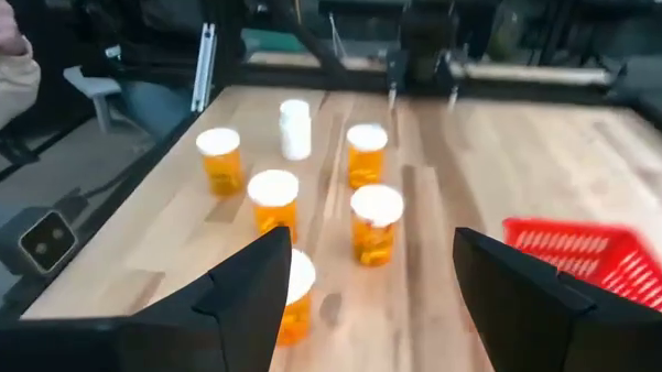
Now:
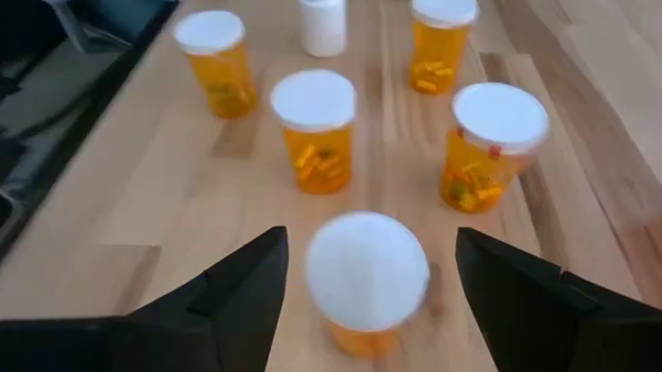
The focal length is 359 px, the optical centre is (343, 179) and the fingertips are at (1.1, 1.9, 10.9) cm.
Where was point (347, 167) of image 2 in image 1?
[292, 233]
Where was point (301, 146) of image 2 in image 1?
[263, 217]
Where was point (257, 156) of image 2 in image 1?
[237, 222]
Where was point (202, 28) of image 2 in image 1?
[213, 139]
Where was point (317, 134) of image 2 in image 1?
[272, 209]
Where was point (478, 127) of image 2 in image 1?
[362, 209]
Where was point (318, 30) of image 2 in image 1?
[291, 143]
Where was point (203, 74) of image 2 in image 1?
[208, 167]
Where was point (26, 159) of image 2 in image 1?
[86, 211]
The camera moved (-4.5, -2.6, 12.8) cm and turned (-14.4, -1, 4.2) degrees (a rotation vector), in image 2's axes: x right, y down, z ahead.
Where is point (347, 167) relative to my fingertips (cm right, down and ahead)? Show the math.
In image 1: (292, 233)
Lens distortion: small
With the camera's turn undone = (292, 233) rotated by (14.4, 1, -4.2) degrees = (299, 146)
Parallax in x = 299 - 347 = -48 px
Pixels from centre = 299 - 343 = -44 px
Depth = (focal length × move right - pixels from centre × move ahead) / parallax = (359 × (-4.5) - (-44) × 12.8) / (-48) = (-1615.5 - (-563.2)) / (-48) = -1052.3 / (-48) = 21.9 cm
Right of the camera = (x - centre x) × depth / focal length = (347 - 343) × 21.9 / 359 = 0.2 cm
Down from the camera = (y - centre y) × depth / focal length = (167 - 179) × 21.9 / 359 = -0.7 cm
Offset = (right, down, depth) - fingertips = (0.2, -0.7, 21.9) - (1.1, 1.9, 10.9) = (-0.9, -2.6, 11.0) cm
Between the fingers? no
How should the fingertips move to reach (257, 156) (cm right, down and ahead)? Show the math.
In image 1: (237, 222)
Lens distortion: small
With the camera's turn undone = (237, 222) rotated by (14.4, 1, -4.2) degrees = (244, 139)
Parallax in y = 139 - 156 = -17 px
Pixels from centre = 139 - 179 = -40 px
Depth = (focal length × move down - pixels from centre × move ahead) / parallax = (359 × (-2.6) - (-40) × 12.8) / (-17) = (-933.4 - (-512)) / (-17) = -421.4 / (-17) = 24.8 cm
Right of the camera = (x - centre x) × depth / focal length = (257 - 343) × 24.8 / 359 = -5.9 cm
Down from the camera = (y - centre y) × depth / focal length = (156 - 179) × 24.8 / 359 = -1.6 cm
Offset = (right, down, depth) - fingertips = (-5.9, -1.6, 24.8) - (1.1, 1.9, 10.9) = (-7.0, -3.5, 13.9) cm
Between the fingers? no
